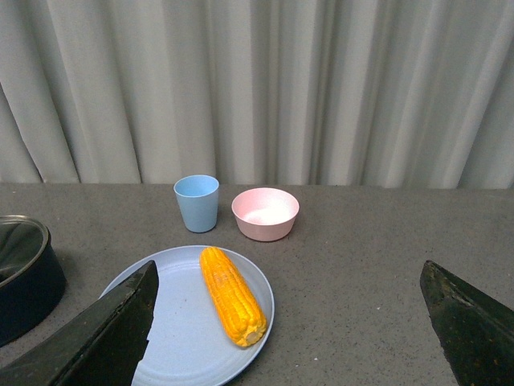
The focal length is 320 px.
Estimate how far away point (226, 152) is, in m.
0.721
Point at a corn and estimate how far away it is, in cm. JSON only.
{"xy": [231, 296], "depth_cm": 38.4}
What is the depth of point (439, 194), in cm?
69.1
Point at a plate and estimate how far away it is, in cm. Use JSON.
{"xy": [173, 322], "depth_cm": 40.6}
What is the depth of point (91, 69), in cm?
60.0
